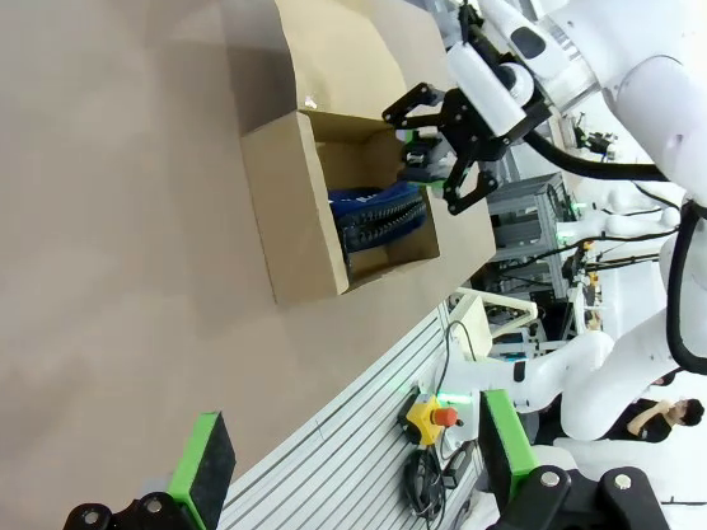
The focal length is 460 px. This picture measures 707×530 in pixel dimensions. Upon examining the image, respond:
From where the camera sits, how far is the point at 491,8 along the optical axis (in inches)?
13.32

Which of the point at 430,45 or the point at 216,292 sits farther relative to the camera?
the point at 430,45

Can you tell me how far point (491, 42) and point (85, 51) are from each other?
0.348m

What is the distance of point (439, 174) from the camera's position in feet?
1.527

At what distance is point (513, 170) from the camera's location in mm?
3552

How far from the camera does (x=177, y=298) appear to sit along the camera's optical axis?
38.7cm

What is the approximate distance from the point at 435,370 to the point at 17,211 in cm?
92.0

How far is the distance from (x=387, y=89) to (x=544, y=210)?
209.1cm

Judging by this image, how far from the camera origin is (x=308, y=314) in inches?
20.53

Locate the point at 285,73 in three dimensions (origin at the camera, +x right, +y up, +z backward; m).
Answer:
(-0.084, 0.239, -0.537)

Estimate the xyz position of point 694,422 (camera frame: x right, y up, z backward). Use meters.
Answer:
(2.058, -0.923, -2.119)

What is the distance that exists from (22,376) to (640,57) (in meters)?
0.565

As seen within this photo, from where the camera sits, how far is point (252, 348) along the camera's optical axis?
1.472ft

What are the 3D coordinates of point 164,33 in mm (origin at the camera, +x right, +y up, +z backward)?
(-188, 234, -397)

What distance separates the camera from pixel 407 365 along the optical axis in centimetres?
93.8

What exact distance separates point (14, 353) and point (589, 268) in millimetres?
2857

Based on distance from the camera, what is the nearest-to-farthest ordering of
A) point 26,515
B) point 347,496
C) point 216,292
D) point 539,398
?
point 26,515 < point 216,292 < point 347,496 < point 539,398

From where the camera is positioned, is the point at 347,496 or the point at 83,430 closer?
the point at 83,430

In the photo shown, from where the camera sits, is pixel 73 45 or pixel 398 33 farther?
pixel 398 33

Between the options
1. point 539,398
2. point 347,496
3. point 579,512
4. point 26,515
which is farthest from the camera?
point 539,398

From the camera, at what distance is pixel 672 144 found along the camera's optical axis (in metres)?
0.330

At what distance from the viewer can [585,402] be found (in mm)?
786

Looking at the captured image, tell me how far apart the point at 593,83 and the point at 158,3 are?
1.406ft
